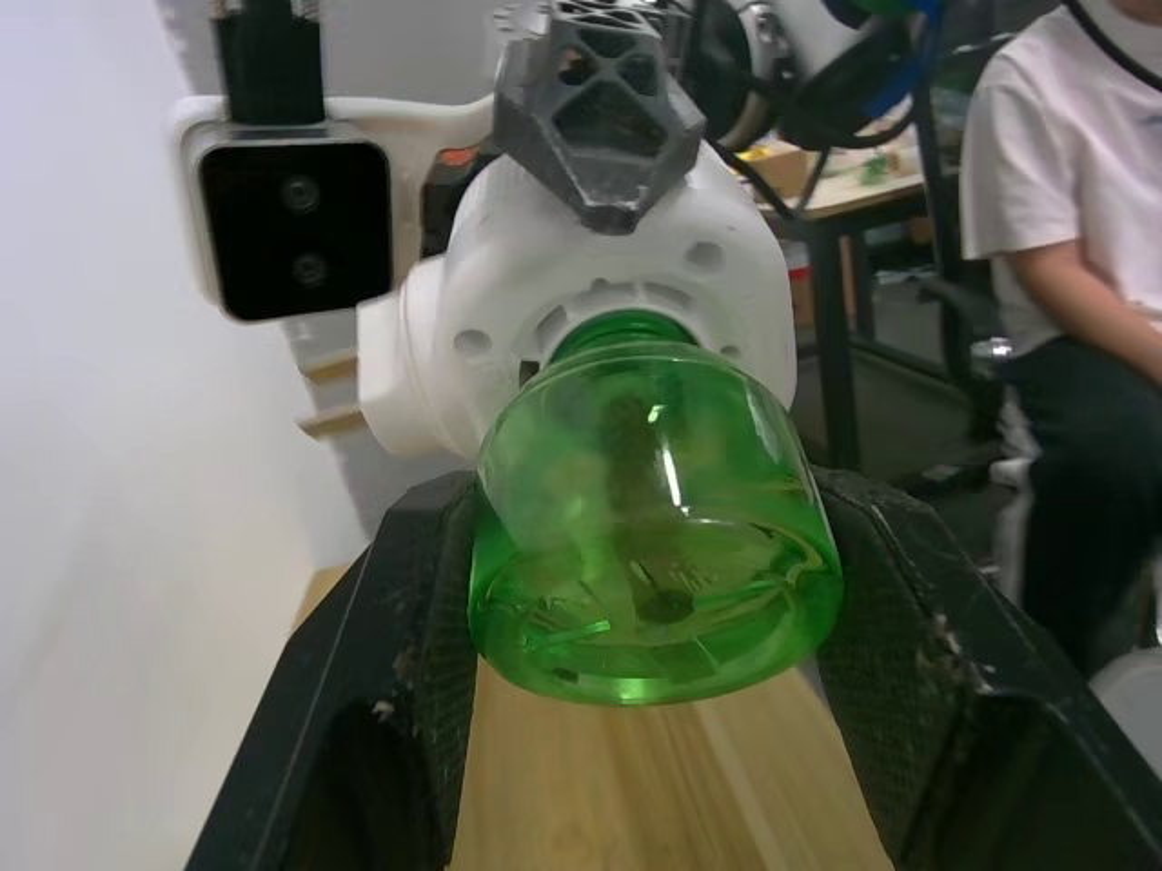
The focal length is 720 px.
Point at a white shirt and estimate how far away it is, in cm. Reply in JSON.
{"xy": [1063, 137], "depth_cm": 87.1}
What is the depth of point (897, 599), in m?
0.07
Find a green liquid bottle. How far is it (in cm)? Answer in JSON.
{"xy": [656, 563], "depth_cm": 7.5}
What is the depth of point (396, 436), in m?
0.16
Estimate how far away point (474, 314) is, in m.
0.11
